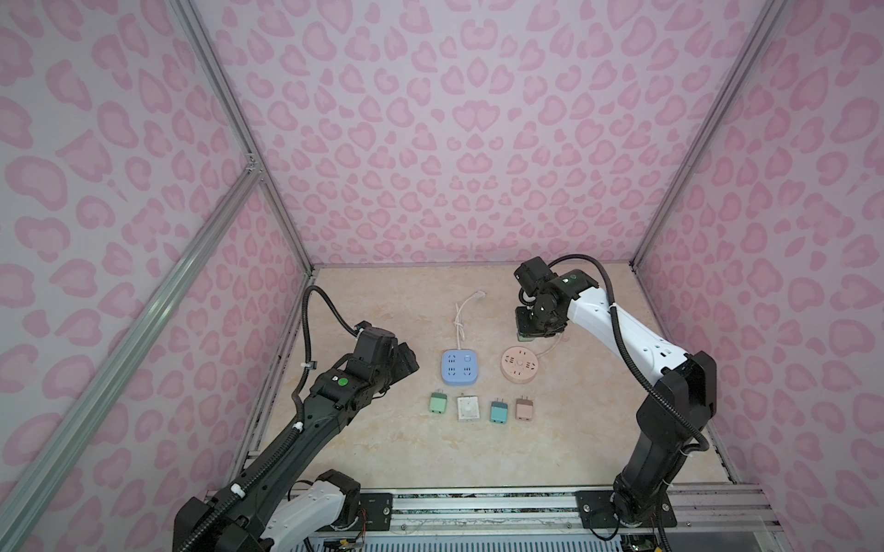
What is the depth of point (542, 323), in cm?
71.8
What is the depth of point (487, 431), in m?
0.864
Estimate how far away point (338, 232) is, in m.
1.160
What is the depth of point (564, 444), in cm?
85.0
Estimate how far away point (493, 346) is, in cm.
101.8
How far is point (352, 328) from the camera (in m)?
0.713
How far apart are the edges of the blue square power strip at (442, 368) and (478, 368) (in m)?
0.100
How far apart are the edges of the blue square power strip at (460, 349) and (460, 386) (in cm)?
9.8
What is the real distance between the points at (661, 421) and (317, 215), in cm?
105.3
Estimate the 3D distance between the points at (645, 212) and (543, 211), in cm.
32.6
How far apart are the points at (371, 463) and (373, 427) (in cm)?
8.5
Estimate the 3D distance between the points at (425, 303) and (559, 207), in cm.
52.6
